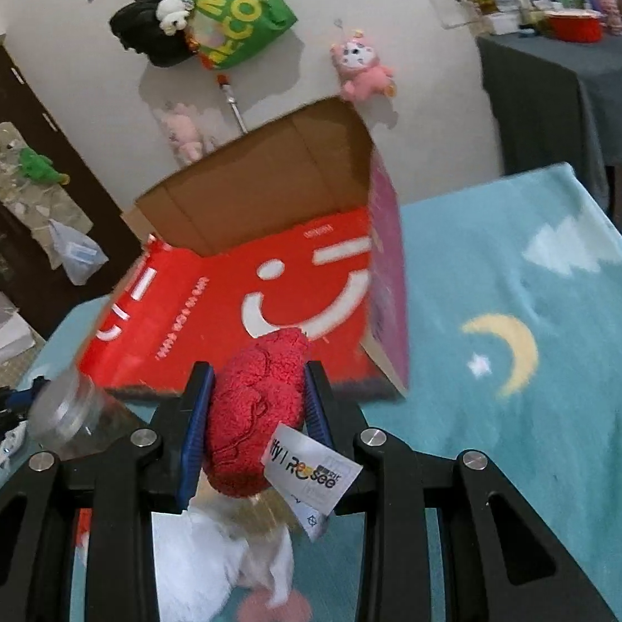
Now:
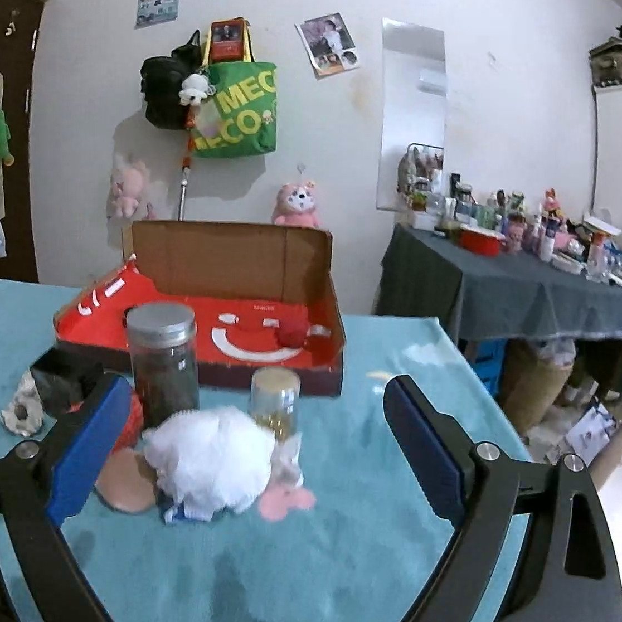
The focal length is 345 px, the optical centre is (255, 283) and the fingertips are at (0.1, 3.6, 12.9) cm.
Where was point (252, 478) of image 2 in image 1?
[199, 598]
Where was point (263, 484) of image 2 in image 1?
[219, 602]
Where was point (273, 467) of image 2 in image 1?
[243, 578]
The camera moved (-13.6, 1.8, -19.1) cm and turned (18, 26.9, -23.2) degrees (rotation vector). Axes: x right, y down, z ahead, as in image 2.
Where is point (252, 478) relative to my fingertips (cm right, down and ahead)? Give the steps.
Match in image 1: (199, 598)
Lens distortion: too large to triangulate
Depth by eye ≈ 20.9 cm
Right of the camera ≈ -0.2 cm
Down from the camera ≈ 13.3 cm
Offset = (right, down, depth) - fingertips = (-0.2, 13.3, 20.9) - (0.1, 3.6, 12.9) = (-0.3, 9.7, 8.0) cm
Between the fingers? no
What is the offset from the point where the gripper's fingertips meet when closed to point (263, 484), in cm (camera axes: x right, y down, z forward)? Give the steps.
Match in image 1: (219, 602)
Lens distortion: too large to triangulate
Depth by eye ≈ 22.0 cm
Right of the camera ≈ 0.6 cm
Down from the camera ≈ 14.6 cm
Offset = (right, down, depth) - fingertips = (0.6, 14.6, 22.0) - (0.1, 3.6, 12.9) = (0.5, 11.0, 9.1) cm
Between the fingers? no
